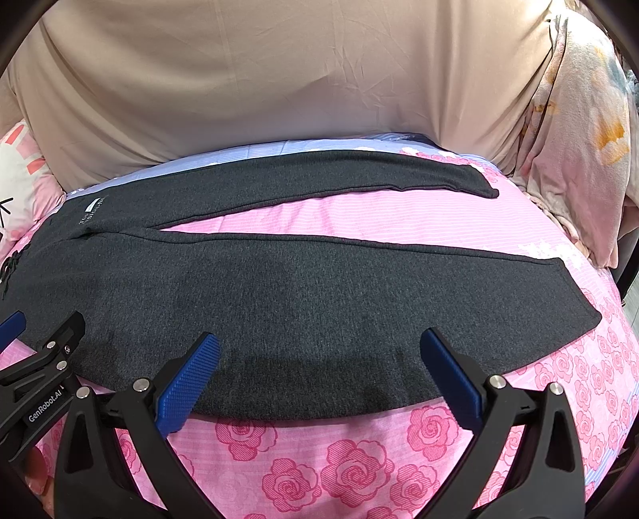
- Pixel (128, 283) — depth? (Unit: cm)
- 16.2 cm
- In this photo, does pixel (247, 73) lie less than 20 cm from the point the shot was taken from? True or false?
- false
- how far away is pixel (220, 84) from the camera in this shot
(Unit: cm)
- 30.2 cm
